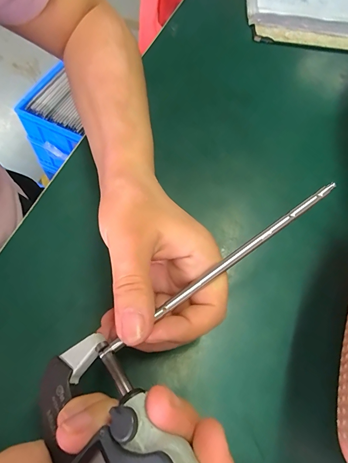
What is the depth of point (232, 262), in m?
0.17
